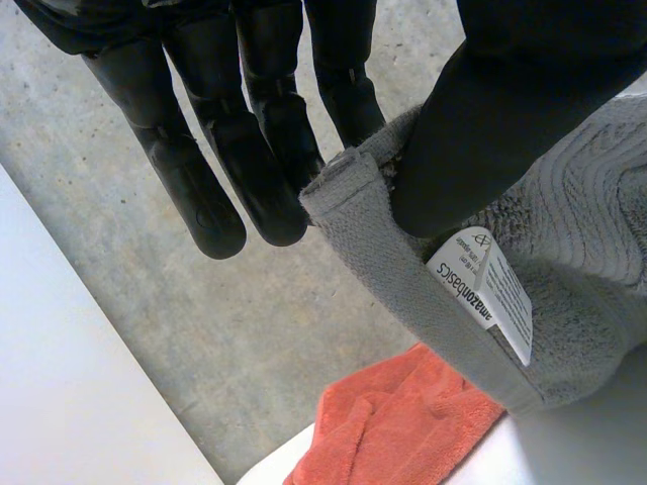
Distance of the orange cloth at x=395, y=423 from the lens, in inches? Roughly is fine. Digits only. Answer: 17
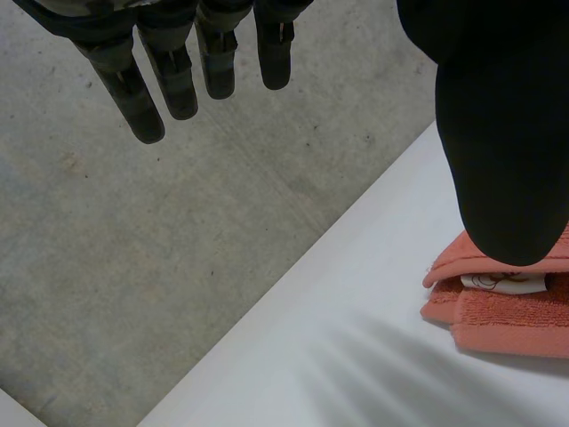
Distance of the spot at x=377, y=20 from the lens, in inches? Roughly is fine. Digits only. Answer: 30
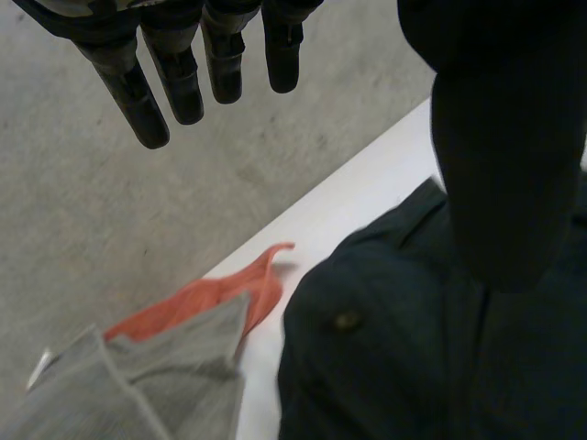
Distance of the dark cloth at x=395, y=358 from the lens, in inches? Roughly is fine. Digits only. Answer: 7
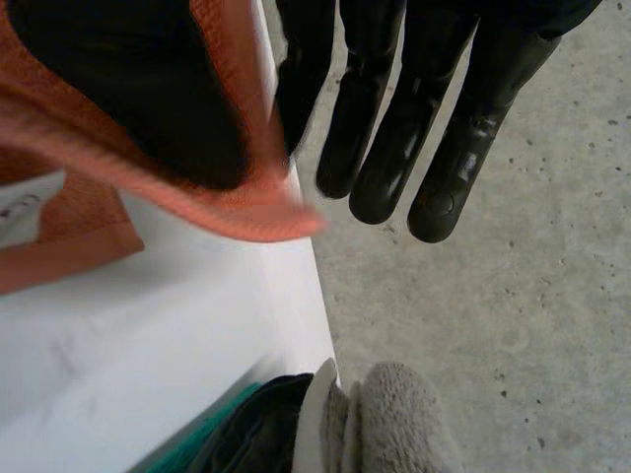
Distance of the spot at x=212, y=295 from the lens, in inches? Roughly is fine. Digits only. Answer: 11
